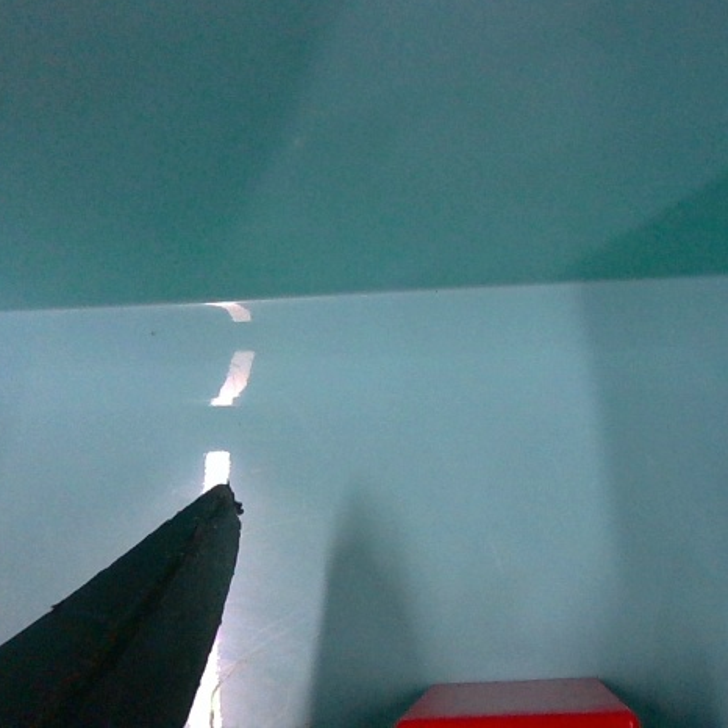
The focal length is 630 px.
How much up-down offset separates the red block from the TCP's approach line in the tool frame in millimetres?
Down 17 mm

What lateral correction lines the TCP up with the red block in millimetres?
Right 2 mm

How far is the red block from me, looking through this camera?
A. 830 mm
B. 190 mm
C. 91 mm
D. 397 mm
C

